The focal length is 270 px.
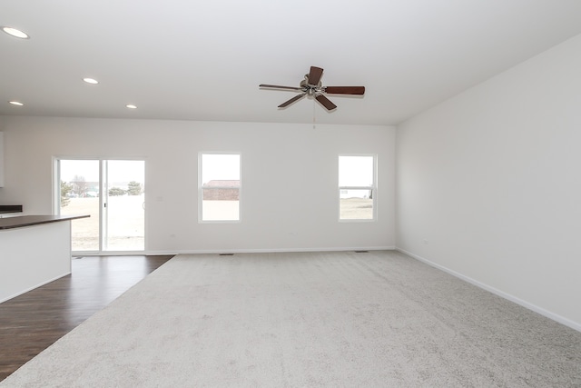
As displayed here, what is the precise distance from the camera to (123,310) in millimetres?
2855

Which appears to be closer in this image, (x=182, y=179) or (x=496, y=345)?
(x=496, y=345)

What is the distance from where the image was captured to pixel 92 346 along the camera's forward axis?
7.16 ft

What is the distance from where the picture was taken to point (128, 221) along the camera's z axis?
5434 millimetres

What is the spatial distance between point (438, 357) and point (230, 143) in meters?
4.85

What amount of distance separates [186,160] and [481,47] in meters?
4.99

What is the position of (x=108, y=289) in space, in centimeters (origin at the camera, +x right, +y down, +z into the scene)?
(-240, 126, 352)

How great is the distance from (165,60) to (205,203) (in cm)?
318

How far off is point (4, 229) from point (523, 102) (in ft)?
19.4

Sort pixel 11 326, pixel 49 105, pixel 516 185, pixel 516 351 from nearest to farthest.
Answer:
pixel 516 351
pixel 11 326
pixel 516 185
pixel 49 105

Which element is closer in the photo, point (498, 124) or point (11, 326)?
point (11, 326)

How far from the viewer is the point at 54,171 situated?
5234mm

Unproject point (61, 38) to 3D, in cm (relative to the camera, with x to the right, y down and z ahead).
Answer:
(-218, -148, 254)

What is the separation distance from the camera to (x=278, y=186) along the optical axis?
565 cm

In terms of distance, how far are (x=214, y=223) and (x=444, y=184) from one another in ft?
14.1

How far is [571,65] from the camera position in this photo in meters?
2.53

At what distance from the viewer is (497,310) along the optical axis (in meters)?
2.88

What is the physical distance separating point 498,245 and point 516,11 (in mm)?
2531

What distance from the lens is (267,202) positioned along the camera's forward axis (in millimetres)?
5625

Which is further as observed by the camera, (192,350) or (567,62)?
(567,62)

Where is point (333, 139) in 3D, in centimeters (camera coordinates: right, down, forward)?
(93, -118, 577)

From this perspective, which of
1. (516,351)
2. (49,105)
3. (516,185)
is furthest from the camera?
(49,105)

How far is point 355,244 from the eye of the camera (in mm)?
5801
